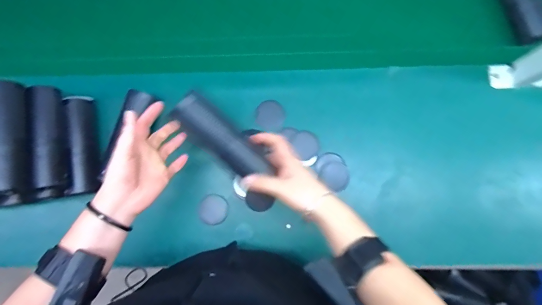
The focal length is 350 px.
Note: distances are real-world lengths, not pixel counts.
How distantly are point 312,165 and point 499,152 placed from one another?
1.076 ft

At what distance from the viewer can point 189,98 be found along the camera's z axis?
1.465 feet

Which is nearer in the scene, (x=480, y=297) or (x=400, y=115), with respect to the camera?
(x=400, y=115)

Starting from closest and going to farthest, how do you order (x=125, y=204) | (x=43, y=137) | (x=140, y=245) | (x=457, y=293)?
1. (x=125, y=204)
2. (x=43, y=137)
3. (x=140, y=245)
4. (x=457, y=293)

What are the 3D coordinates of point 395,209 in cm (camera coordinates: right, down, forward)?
(21.2, 9.7, 61.1)

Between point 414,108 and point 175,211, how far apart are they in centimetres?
45.8

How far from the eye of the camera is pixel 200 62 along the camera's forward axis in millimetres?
677

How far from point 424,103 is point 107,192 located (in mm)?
524

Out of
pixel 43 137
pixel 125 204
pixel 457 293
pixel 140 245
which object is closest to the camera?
pixel 125 204

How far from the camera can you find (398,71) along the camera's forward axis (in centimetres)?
62.9

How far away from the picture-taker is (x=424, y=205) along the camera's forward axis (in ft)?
2.032

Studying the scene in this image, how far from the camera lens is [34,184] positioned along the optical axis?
20.33 inches

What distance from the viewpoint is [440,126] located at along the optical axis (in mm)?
620

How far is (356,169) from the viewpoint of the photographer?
2.059 ft

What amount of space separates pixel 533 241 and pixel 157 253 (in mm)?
631

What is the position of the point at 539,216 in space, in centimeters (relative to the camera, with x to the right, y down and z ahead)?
(45.6, 10.7, 61.4)

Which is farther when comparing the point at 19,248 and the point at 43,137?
the point at 19,248

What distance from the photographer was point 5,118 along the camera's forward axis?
0.507 metres

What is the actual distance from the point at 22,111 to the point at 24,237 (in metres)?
0.242

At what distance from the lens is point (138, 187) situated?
43.9 centimetres

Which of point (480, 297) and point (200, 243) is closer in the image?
point (200, 243)

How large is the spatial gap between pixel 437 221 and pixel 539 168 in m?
0.205

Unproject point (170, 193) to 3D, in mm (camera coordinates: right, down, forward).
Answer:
(-179, 73, 626)
